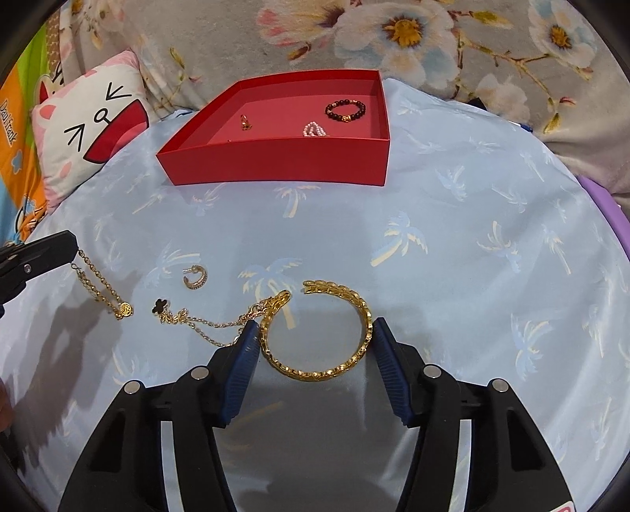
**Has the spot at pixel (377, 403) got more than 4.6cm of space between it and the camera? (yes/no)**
Yes

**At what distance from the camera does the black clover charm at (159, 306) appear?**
14.1cm

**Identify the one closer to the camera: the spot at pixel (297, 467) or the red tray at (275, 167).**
The spot at pixel (297, 467)

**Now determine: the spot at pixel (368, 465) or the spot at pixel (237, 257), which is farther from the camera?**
The spot at pixel (237, 257)

